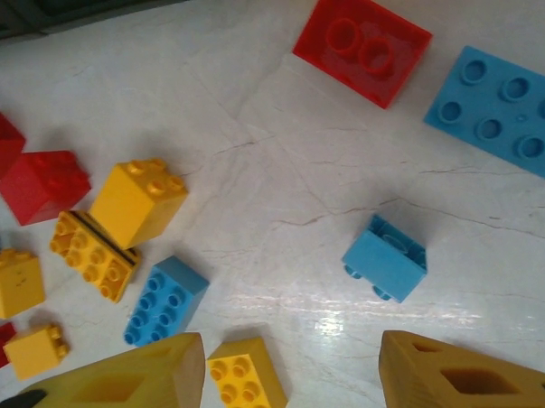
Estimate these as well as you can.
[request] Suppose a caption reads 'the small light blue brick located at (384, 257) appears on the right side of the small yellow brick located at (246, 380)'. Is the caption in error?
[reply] No.
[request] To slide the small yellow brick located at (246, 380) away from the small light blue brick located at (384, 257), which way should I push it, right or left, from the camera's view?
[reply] Left.
